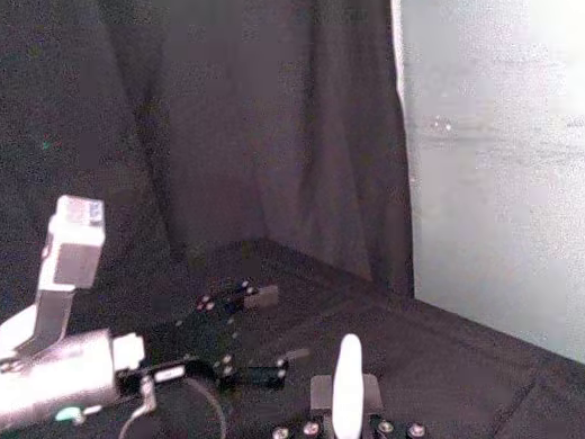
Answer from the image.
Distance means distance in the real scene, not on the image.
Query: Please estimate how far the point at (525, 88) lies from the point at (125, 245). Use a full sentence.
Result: The 3D distance between the point at (525, 88) and the point at (125, 245) comes to 70.6 cm.
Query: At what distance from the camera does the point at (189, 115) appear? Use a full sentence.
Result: The point at (189, 115) appears at a camera distance of 76.8 cm.
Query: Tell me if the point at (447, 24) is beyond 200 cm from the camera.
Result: no
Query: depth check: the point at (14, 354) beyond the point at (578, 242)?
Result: no
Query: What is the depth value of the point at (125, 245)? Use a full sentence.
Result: The point at (125, 245) has a depth from the camera of 76.6 cm.
